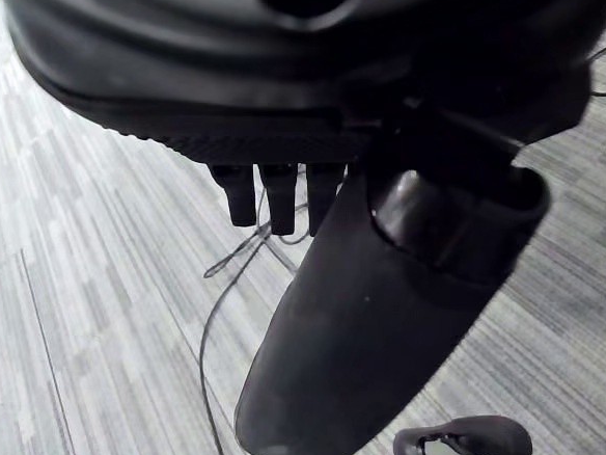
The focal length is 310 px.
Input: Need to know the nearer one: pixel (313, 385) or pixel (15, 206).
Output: pixel (313, 385)
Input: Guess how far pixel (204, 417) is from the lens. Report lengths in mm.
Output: 599
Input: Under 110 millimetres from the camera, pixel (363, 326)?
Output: Yes.
